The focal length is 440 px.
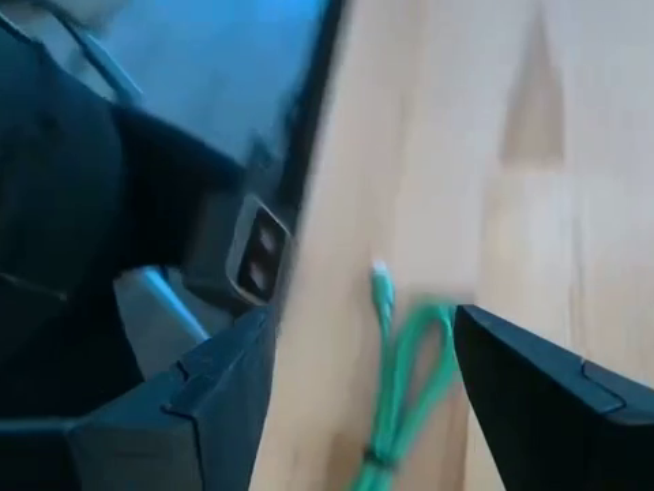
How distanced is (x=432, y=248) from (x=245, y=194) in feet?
0.318

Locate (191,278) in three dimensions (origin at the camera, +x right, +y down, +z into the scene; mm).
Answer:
(-60, 15, 195)

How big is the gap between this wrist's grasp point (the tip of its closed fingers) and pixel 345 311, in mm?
115

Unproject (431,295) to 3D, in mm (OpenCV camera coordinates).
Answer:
(51, 24, 214)

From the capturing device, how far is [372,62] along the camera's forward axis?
0.959ft

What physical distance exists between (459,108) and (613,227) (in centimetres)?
10.5

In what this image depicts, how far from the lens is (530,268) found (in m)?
0.206

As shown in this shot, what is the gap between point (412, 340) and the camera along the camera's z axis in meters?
0.206

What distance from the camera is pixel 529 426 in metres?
0.073

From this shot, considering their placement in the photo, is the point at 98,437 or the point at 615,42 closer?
the point at 98,437

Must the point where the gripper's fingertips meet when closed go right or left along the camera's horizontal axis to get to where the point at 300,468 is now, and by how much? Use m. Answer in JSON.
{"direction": "left", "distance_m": 0.023}

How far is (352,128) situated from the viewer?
0.894ft

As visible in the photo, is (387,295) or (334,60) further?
(334,60)

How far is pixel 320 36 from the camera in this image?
319 mm

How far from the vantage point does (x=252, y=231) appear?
0.669 feet

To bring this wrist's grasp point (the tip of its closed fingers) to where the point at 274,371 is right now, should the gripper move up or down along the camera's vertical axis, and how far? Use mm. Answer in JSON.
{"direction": "down", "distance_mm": 44}

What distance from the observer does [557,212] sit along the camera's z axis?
0.699ft

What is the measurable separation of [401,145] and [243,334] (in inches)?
7.72

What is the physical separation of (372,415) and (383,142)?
152 millimetres

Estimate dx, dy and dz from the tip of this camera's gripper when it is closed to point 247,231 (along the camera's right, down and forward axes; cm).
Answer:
(-4.8, -2.5, 9.1)

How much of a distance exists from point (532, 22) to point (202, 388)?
0.295 metres

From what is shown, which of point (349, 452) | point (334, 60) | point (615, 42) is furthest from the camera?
point (334, 60)

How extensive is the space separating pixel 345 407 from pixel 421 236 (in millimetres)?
93

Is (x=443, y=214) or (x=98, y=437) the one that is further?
(x=443, y=214)

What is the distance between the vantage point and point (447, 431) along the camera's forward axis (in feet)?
0.613

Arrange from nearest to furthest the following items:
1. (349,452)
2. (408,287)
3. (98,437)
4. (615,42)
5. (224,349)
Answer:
(98,437) → (224,349) → (349,452) → (408,287) → (615,42)

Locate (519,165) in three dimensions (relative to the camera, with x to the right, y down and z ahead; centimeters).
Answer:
(10.1, -4.2, 22.9)
